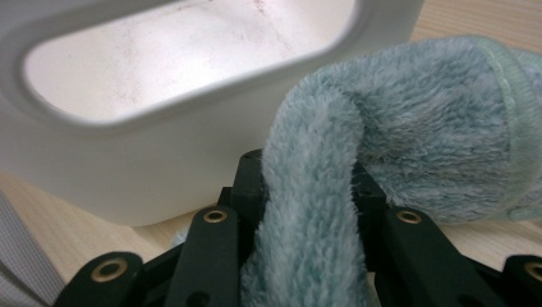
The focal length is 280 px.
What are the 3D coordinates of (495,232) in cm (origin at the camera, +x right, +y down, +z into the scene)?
(11.0, 3.9, 13.5)

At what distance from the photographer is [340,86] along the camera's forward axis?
80 millimetres

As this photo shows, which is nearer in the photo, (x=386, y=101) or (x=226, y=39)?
(x=386, y=101)

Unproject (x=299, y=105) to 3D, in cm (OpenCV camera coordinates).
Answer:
(0.8, -1.3, 7.9)

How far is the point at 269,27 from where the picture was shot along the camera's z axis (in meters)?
0.245

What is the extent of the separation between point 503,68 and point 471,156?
27mm

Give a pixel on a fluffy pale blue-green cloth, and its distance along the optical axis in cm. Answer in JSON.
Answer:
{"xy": [317, 161], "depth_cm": 7.1}

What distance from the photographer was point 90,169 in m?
0.105

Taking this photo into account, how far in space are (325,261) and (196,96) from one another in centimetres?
5.9

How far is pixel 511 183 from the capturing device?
86mm

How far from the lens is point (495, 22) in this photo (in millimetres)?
223

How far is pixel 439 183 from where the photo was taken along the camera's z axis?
0.092 metres

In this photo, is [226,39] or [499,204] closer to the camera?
[499,204]

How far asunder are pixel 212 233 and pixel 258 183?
2.0 centimetres

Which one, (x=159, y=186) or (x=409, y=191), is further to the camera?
(x=159, y=186)

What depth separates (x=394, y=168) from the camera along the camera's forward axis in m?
0.094

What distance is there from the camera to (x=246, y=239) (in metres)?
0.076

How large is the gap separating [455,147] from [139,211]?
0.138 metres
